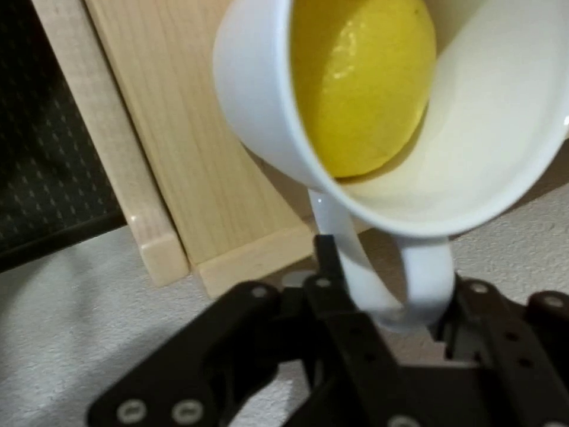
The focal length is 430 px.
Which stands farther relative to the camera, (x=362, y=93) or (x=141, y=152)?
(x=141, y=152)

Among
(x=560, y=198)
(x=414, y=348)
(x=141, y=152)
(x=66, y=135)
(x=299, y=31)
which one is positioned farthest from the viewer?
(x=66, y=135)

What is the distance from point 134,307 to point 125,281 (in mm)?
87

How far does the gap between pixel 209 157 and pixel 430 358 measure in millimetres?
205

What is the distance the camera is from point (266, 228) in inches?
7.99

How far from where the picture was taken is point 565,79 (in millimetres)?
121

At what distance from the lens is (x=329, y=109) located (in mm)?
132

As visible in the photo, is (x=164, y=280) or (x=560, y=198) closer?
(x=164, y=280)

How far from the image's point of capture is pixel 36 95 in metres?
0.783

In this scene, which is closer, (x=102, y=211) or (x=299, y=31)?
(x=299, y=31)

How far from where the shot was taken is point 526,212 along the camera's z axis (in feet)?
1.370

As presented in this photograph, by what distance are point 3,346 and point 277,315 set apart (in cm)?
50.0

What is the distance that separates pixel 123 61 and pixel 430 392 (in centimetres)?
15.5

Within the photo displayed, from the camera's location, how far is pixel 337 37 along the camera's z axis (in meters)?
0.126

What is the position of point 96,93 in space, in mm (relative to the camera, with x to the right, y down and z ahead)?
(-80, -51, 189)

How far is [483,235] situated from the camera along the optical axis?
0.400 metres

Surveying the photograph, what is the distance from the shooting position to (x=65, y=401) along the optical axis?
0.366m

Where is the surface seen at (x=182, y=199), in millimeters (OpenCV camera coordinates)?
(-44, -6, 190)

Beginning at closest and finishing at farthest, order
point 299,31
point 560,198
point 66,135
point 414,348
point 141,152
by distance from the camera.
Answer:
point 299,31 → point 141,152 → point 414,348 → point 560,198 → point 66,135

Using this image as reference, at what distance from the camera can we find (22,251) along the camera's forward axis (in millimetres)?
804

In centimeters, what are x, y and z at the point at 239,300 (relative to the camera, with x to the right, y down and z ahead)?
(-1.2, 2.3, 11.5)

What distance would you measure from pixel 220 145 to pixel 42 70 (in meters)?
0.741

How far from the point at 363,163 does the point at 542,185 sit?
39.9 cm
